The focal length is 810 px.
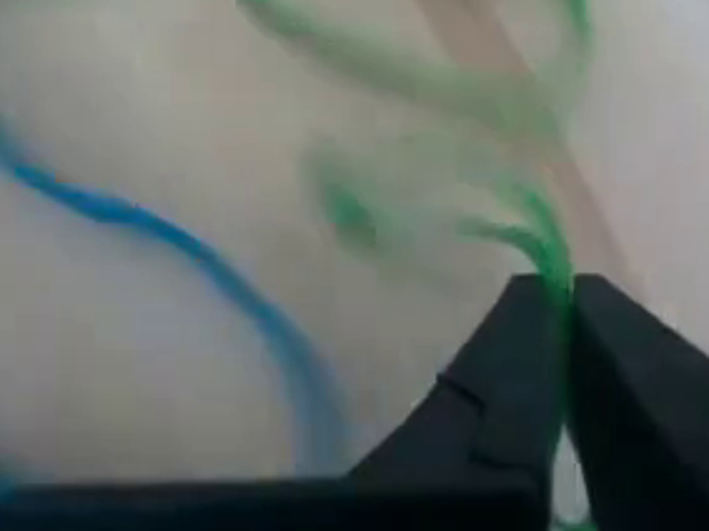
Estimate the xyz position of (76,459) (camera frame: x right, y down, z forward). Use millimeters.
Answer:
(-41, 29, 136)

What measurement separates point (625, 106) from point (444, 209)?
3.9 cm

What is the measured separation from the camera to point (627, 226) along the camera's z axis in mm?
139

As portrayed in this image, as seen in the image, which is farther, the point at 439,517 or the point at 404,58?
the point at 404,58

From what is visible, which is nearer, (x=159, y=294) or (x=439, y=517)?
(x=439, y=517)

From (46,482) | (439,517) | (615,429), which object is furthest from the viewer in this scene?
(46,482)

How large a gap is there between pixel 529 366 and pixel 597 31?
0.09 m

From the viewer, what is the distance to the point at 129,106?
145mm

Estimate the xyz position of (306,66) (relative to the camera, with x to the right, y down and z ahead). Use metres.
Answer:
(-0.008, -0.036, 0.145)

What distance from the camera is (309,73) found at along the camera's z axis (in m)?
0.14

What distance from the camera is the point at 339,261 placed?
140mm

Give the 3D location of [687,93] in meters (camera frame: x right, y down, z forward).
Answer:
(0.063, -0.032, 0.143)

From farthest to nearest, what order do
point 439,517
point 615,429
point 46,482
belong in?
point 46,482, point 615,429, point 439,517

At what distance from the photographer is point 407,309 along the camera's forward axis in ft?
0.45

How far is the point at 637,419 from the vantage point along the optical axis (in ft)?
0.24

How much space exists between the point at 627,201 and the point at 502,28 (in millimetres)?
40

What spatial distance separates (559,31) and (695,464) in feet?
0.34

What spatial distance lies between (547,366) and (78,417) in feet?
0.28

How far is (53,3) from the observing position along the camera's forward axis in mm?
148

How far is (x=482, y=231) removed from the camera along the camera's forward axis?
5.50 inches

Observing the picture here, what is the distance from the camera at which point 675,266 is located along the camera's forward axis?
0.452 ft

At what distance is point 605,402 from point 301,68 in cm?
8.6

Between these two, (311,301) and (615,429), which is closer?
(615,429)
